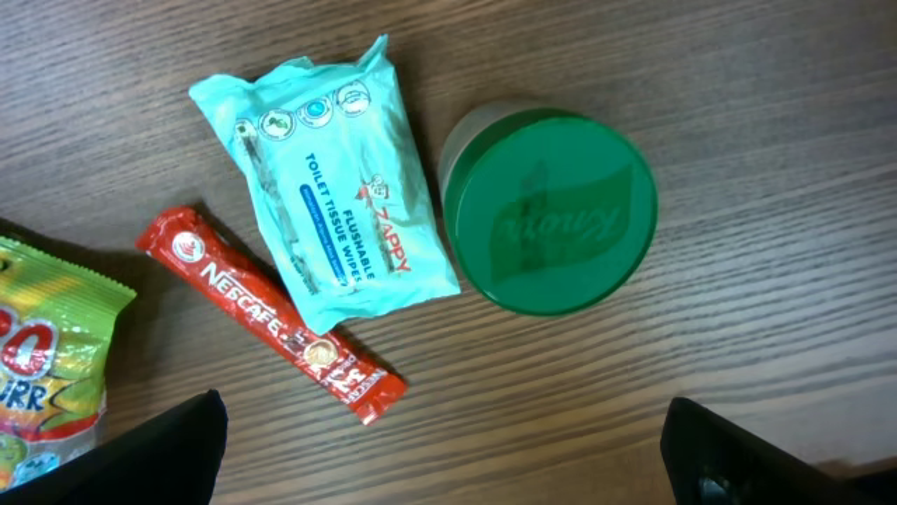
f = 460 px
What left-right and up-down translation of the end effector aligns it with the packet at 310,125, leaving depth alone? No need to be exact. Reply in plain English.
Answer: For a straight-on approach to the packet at 310,125, shift the end effector 0.05m to the left and 0.04m up.
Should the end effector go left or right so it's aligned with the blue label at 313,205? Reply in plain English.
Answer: The lateral correction needed for the blue label at 313,205 is to the left.
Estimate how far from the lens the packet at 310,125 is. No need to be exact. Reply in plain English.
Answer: The range from the camera to the packet at 310,125 is 0.18m.
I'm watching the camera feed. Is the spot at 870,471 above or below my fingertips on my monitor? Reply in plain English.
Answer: The spot at 870,471 appears below the fingertips in the frame.
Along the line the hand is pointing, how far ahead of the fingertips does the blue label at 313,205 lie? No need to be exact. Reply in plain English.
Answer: The forward offset of the blue label at 313,205 from the gripper's fingertips along the gripper's axis is 0.11m.
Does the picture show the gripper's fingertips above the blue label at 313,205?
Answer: No.
